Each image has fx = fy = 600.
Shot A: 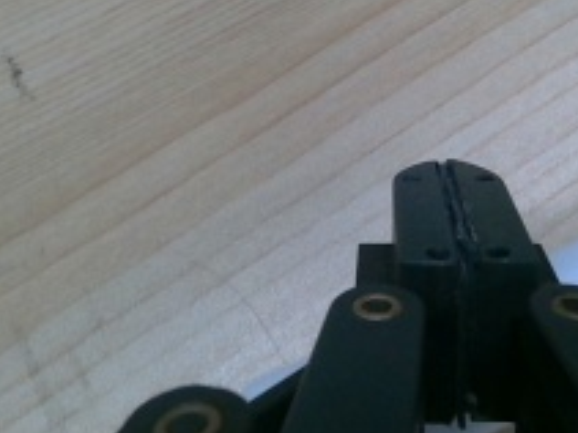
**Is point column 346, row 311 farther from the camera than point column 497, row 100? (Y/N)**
N

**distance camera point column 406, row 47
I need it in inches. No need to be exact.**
6 in

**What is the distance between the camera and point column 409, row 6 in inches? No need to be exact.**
6 in

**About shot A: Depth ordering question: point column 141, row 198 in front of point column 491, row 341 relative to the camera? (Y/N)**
N

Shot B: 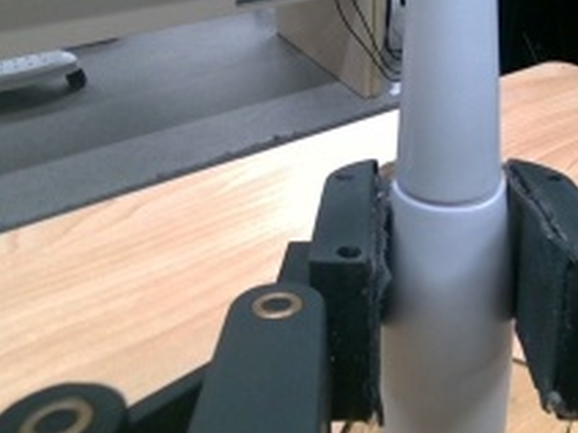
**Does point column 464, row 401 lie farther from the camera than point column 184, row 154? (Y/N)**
N

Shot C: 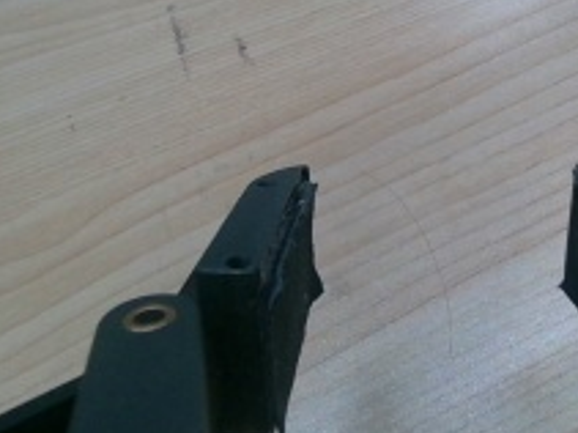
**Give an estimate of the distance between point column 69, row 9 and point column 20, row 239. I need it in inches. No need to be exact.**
4 in

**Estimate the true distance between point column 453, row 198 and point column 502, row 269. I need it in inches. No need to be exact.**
1 in

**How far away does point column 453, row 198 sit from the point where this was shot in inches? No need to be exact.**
6 in

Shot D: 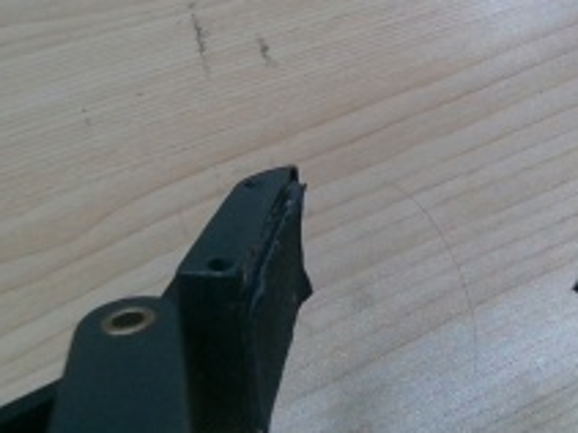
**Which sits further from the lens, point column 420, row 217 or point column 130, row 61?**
Point column 130, row 61

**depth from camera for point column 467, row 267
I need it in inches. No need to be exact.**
6 in

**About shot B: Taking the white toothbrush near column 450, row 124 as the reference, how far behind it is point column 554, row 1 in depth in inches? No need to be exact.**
46 in

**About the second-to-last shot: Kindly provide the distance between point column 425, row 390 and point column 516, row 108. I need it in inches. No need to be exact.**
4 in

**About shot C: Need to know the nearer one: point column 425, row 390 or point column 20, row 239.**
Point column 425, row 390

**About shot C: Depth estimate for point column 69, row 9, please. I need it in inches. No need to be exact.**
10 in

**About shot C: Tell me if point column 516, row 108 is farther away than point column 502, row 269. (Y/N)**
Y

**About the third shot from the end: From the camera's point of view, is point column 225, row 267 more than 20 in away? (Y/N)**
N

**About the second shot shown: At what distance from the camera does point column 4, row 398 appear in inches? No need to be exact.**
12 in

